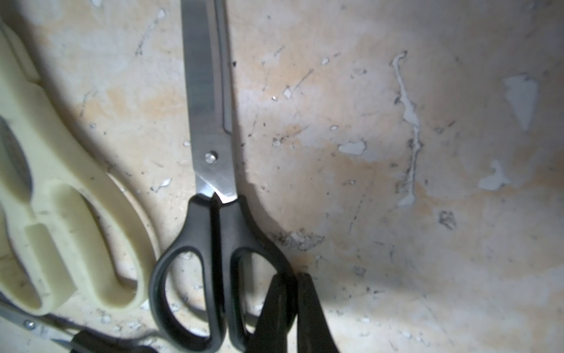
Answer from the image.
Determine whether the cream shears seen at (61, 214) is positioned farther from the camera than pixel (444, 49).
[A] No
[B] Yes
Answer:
[B] Yes
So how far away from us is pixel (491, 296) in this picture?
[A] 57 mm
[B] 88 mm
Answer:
[B] 88 mm
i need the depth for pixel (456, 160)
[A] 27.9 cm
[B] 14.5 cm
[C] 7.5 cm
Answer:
[C] 7.5 cm
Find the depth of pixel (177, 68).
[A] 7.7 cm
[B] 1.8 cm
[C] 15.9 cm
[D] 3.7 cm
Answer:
[A] 7.7 cm
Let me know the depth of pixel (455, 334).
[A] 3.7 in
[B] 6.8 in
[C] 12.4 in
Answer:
[A] 3.7 in
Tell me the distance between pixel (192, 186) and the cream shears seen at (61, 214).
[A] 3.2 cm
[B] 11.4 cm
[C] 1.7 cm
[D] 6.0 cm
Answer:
[D] 6.0 cm
